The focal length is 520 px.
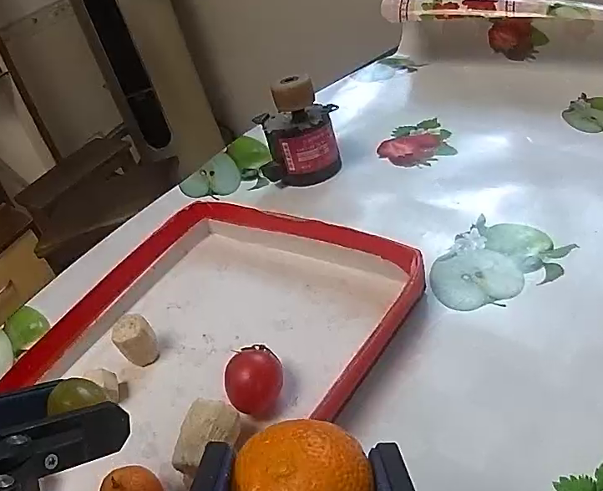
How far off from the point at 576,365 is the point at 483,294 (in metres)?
0.074

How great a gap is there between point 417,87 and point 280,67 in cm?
147.9

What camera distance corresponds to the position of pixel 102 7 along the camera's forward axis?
5.483ft

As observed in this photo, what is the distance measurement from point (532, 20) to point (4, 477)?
0.640 metres

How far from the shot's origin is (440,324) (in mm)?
286

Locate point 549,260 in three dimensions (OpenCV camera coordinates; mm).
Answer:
(158, 5, 302)

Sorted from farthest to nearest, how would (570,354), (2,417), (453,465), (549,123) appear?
(549,123)
(570,354)
(453,465)
(2,417)

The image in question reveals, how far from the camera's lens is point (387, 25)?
152.0 cm

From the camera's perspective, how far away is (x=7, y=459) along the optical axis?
0.116 meters

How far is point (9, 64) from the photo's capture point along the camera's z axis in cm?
169.2

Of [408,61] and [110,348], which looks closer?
[110,348]

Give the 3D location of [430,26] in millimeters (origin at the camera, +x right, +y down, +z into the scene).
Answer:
(164, -288, 611)

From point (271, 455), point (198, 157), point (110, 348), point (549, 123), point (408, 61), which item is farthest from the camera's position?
point (198, 157)

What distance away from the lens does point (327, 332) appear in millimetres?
300

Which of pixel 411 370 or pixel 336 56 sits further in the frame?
pixel 336 56

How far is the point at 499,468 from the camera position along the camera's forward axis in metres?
0.207

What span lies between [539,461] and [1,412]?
232 mm

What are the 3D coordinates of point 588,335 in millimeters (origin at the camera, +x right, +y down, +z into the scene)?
(159, 45, 249)

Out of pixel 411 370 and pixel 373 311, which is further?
pixel 373 311

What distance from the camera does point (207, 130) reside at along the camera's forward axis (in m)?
2.168

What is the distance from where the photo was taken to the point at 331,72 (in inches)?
70.54

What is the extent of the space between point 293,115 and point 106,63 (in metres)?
1.703

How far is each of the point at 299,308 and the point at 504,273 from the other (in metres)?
0.131
